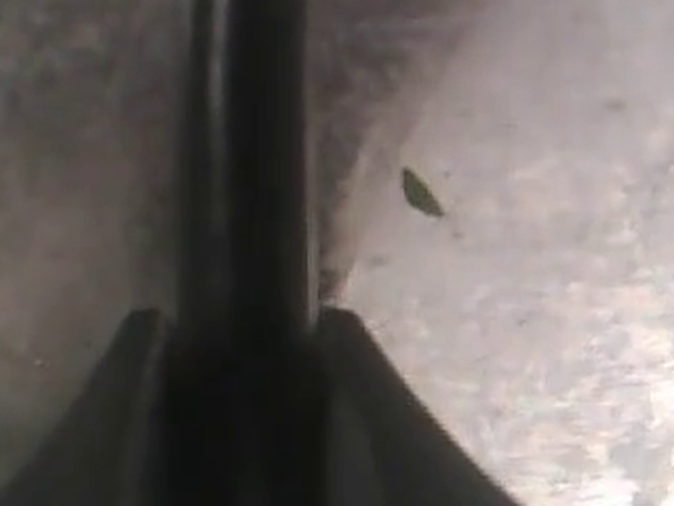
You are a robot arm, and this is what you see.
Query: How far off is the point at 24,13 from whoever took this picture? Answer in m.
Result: 0.097
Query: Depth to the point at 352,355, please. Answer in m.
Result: 0.106
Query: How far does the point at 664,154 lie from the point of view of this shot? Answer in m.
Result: 0.113
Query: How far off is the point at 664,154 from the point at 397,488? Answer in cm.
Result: 5.1
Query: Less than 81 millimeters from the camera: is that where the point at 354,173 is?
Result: No.
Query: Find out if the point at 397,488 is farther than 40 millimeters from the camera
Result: Yes.
